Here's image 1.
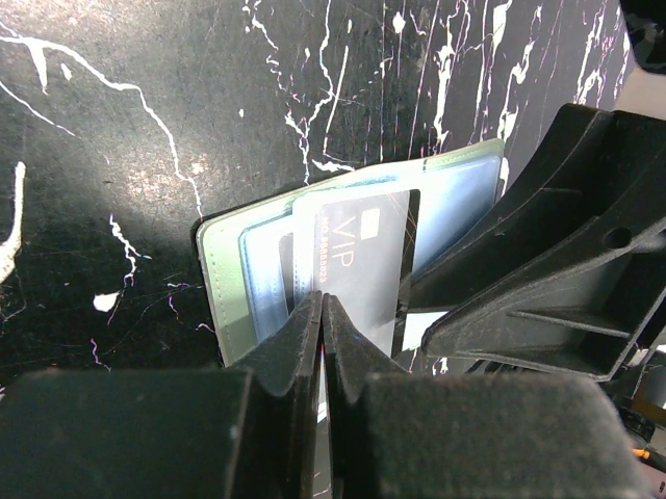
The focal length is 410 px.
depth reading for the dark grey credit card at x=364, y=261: 16 centimetres
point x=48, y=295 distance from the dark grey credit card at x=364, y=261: 10 centimetres
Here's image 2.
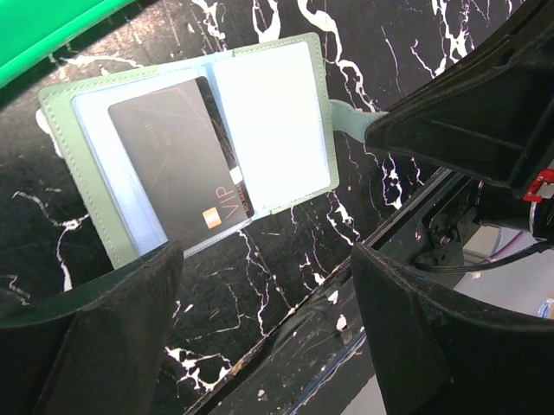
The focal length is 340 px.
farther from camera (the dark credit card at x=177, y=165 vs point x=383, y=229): point x=383, y=229
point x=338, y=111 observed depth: 23 centimetres
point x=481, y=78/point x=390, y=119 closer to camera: point x=481, y=78
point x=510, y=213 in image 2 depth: 34 centimetres
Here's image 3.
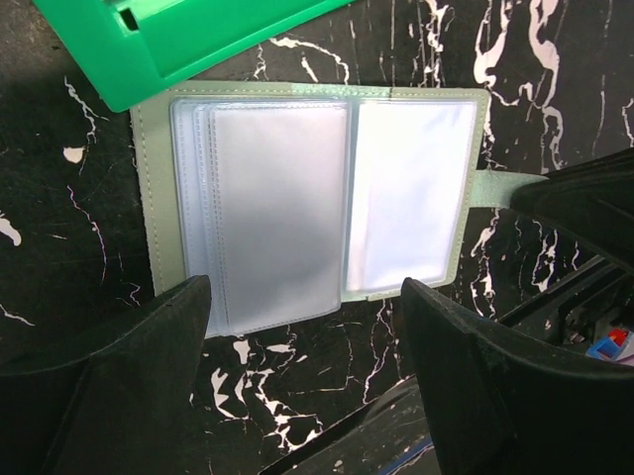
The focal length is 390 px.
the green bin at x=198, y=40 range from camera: 10 centimetres
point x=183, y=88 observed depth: 13 centimetres
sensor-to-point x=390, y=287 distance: 20 centimetres
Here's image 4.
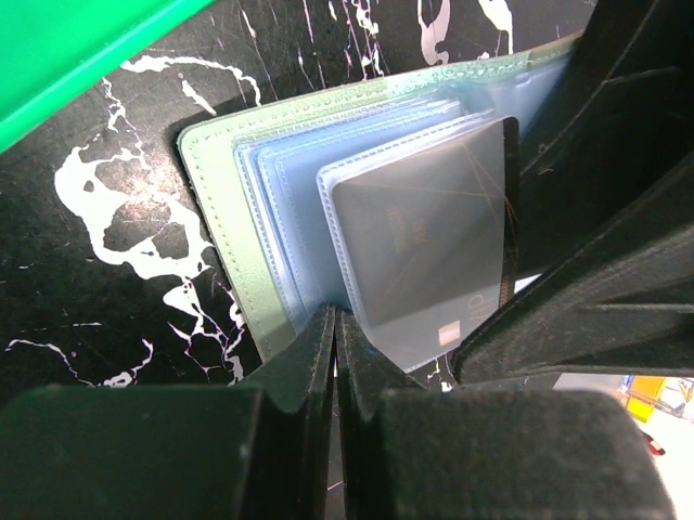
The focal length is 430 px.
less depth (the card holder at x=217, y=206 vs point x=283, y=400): point x=283, y=400
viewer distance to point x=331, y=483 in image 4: 11 centimetres
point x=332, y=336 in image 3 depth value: 21 centimetres
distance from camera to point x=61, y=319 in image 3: 14 centimetres
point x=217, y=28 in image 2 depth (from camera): 19 centimetres
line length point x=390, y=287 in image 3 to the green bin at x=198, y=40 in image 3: 15 centimetres
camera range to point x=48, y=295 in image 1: 10 centimetres
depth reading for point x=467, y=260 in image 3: 24 centimetres
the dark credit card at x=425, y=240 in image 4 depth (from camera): 13 centimetres
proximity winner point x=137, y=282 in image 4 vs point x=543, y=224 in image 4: point x=137, y=282 in image 4
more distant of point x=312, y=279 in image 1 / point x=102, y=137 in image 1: point x=312, y=279 in image 1
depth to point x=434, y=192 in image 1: 18 centimetres
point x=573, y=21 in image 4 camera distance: 23 centimetres
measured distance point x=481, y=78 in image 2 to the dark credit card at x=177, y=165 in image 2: 15 centimetres
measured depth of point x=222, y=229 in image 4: 12 centimetres
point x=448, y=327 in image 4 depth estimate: 16 centimetres
